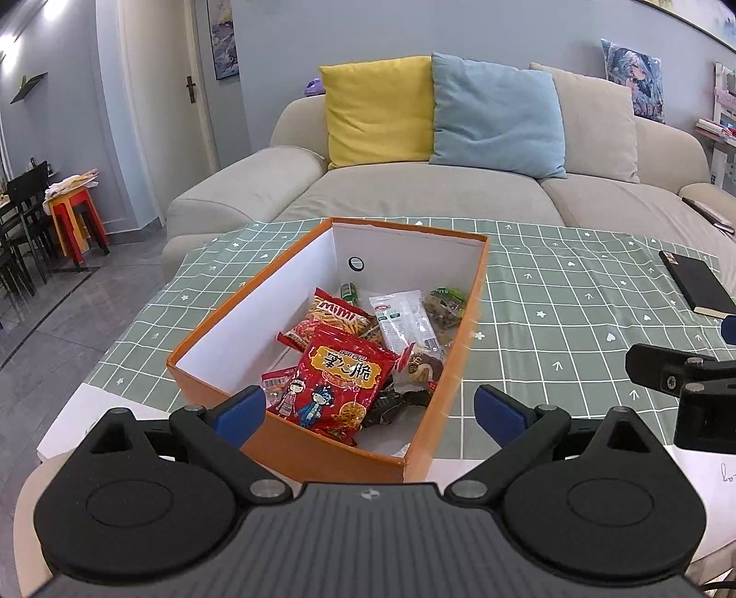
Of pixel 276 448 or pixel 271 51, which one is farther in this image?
pixel 271 51

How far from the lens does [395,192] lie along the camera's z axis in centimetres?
83.3

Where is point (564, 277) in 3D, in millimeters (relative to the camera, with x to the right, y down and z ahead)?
(322, -50, 503)

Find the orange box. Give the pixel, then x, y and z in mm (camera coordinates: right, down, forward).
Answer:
[295, 444], at (-49, 91, 212)

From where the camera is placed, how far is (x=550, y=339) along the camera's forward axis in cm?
39.4

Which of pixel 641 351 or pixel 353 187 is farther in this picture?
pixel 353 187

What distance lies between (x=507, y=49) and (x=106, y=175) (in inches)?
96.25

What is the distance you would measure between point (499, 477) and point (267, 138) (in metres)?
1.73

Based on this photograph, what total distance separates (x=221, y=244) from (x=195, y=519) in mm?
743

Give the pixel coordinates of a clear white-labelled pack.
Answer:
[403, 322]

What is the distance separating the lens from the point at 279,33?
1.14 meters

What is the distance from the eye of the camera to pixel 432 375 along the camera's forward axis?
314mm

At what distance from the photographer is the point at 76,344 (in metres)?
1.14

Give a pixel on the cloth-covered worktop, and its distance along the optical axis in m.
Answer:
[552, 295], 0.467 m

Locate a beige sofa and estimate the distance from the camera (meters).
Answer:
(414,193), 0.814 meters

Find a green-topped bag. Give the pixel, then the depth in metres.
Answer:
(444,306), 0.395 metres

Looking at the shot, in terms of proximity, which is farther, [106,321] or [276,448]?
[106,321]

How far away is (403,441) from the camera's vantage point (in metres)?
0.30

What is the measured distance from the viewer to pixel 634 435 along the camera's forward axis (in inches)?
2.74

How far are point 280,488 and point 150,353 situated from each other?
479 mm

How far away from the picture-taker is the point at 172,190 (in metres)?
2.19

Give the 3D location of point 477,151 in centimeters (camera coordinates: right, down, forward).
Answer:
(33.4, -48.1, 94.8)
